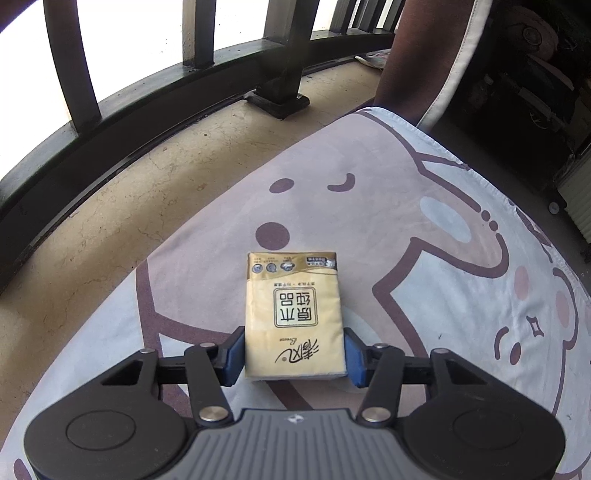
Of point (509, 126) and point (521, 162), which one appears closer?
point (509, 126)

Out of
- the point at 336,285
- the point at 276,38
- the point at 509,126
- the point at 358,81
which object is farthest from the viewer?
the point at 509,126

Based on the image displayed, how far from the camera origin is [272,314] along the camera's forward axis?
13.9 cm

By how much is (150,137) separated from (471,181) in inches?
13.85

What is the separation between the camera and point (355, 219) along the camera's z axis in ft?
0.714

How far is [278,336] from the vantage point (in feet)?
0.439

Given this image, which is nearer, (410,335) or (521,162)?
(410,335)

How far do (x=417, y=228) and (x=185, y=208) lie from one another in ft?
0.736

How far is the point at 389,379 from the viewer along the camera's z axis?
77 millimetres

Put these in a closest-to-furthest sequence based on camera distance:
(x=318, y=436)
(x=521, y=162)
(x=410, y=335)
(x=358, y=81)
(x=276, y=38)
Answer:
(x=318, y=436)
(x=410, y=335)
(x=276, y=38)
(x=358, y=81)
(x=521, y=162)

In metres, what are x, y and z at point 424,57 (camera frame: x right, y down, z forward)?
(0.174, -0.289, 0.261)

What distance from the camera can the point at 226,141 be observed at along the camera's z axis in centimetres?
31.6

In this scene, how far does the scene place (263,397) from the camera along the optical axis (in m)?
0.146

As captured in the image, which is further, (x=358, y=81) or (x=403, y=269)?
(x=358, y=81)

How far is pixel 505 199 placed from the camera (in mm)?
273

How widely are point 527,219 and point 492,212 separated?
0.080 metres

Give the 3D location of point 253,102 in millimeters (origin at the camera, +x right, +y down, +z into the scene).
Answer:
(-64, -253, 357)

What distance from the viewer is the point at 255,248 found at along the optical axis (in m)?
0.191

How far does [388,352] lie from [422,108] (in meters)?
0.361

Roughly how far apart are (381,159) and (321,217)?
0.112 meters

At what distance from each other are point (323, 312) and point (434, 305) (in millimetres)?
106

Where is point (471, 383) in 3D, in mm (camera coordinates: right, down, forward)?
(59, 38, 73)

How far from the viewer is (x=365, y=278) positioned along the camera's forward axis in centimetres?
19.3
